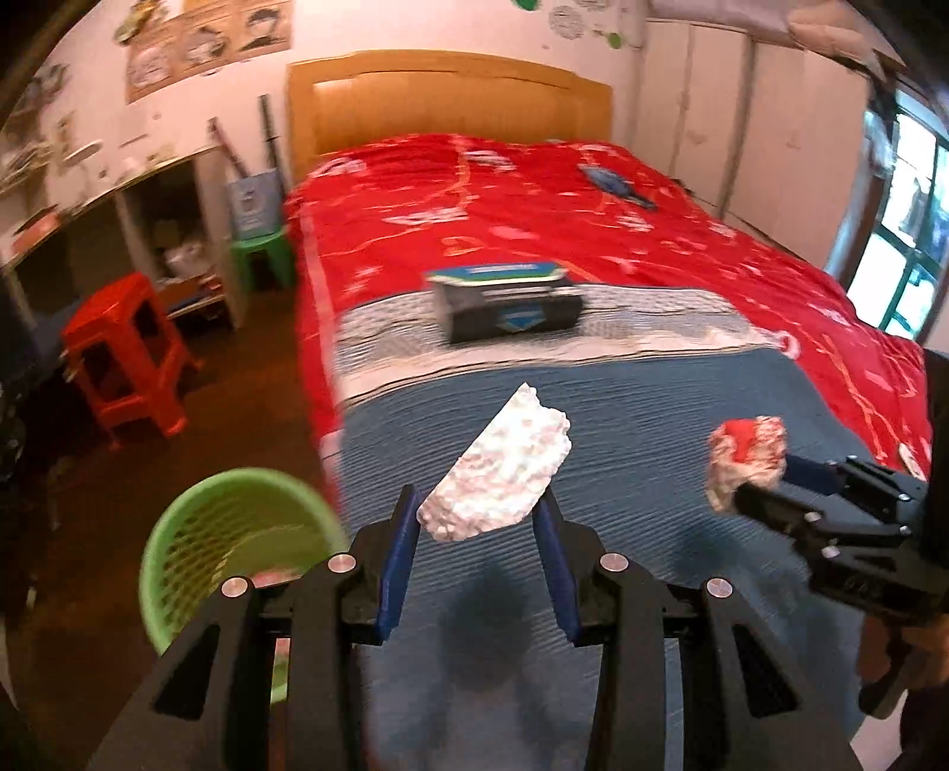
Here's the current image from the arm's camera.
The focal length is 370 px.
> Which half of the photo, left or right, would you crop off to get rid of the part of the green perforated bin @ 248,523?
left
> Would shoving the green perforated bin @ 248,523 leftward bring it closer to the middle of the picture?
no
